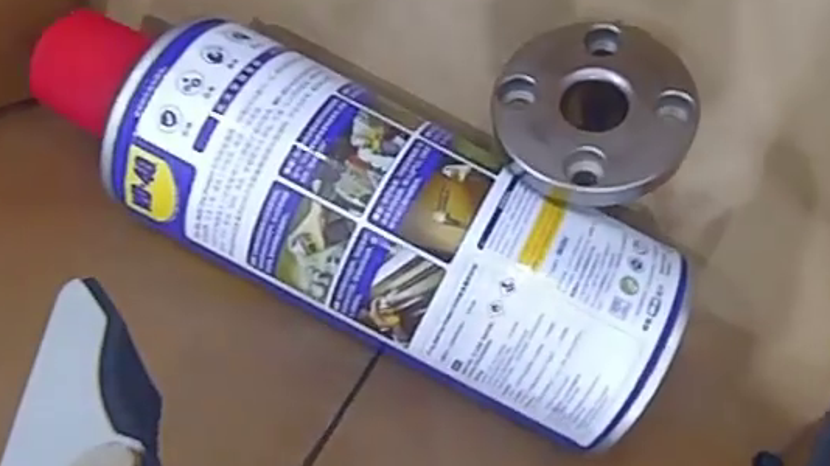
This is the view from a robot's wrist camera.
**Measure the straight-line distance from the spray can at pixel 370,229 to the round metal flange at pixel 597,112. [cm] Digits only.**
7.0

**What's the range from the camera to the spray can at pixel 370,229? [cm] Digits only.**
18.6

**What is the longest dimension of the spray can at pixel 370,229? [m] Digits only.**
0.190

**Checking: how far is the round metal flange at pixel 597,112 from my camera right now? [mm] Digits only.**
204

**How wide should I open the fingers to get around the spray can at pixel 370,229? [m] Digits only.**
0.059

